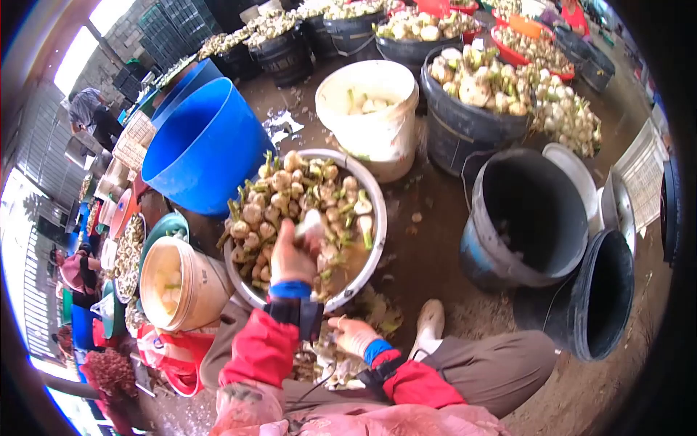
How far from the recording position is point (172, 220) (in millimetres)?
969

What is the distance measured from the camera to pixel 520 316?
45.7 centimetres

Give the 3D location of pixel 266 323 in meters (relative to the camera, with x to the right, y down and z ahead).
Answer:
(-0.109, 0.167, 0.292)

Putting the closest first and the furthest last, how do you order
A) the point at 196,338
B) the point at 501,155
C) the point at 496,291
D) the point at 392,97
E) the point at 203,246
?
the point at 501,155, the point at 196,338, the point at 496,291, the point at 392,97, the point at 203,246

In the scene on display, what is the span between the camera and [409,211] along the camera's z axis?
0.783 meters

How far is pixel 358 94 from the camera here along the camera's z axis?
759mm

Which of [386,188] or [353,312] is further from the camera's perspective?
[386,188]

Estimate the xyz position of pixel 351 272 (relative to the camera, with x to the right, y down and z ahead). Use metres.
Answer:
(0.036, 0.171, 0.617)

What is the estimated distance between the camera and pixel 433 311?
1.866 feet

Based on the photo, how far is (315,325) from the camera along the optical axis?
30.7 cm

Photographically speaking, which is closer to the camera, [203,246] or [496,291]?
[496,291]

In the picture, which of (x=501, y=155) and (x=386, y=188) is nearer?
(x=501, y=155)

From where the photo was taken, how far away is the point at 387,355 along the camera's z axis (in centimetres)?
34.7

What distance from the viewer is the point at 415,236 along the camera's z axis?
0.738 metres

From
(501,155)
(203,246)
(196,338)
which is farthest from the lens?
(203,246)

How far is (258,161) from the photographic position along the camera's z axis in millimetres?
828

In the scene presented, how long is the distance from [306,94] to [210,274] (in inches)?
42.79

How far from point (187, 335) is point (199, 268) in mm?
226

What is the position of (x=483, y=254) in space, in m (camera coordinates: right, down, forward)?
(0.327, 0.096, 0.425)

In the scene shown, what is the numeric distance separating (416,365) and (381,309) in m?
0.298

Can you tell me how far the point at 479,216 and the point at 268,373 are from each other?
472 mm

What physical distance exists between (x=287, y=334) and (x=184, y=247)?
1.531ft

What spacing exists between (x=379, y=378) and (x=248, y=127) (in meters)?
0.892
